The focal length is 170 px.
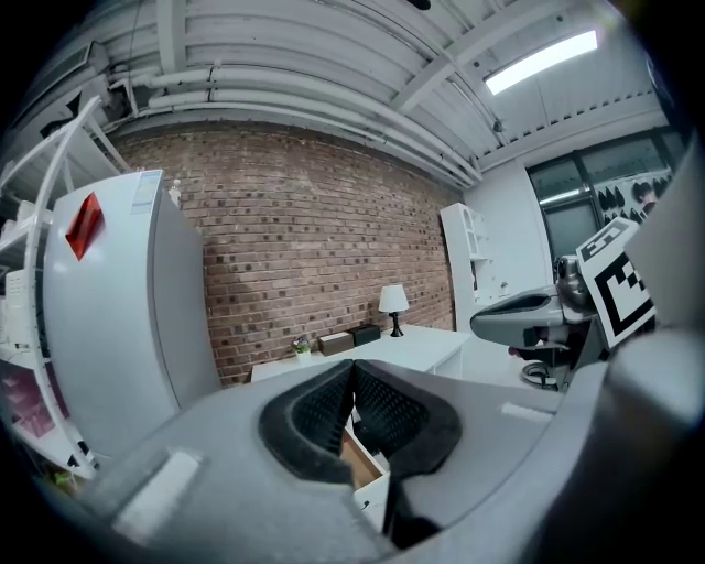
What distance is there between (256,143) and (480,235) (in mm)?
2749

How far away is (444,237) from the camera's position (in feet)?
6.470

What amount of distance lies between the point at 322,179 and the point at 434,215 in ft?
4.804

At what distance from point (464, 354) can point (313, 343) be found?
6.032 ft

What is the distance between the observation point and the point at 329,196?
1.225 meters

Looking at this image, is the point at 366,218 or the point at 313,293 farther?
the point at 366,218

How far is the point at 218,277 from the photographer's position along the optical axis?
825mm

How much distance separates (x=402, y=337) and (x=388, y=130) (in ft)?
6.173

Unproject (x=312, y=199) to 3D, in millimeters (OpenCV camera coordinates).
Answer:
(-295, -598, 1151)

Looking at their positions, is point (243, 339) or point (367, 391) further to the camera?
point (243, 339)

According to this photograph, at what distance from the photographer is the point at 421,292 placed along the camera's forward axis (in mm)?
1632

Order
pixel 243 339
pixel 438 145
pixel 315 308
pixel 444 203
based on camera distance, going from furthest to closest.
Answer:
pixel 444 203, pixel 438 145, pixel 315 308, pixel 243 339

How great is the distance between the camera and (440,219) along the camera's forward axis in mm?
1968

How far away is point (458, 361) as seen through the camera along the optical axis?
93.5cm

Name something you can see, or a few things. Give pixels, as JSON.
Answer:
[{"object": "drawer", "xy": [360, 462]}]

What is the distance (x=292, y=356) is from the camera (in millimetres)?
985

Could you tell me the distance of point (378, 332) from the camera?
1156 millimetres

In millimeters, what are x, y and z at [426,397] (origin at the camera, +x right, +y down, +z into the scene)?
(33, 51, 61)
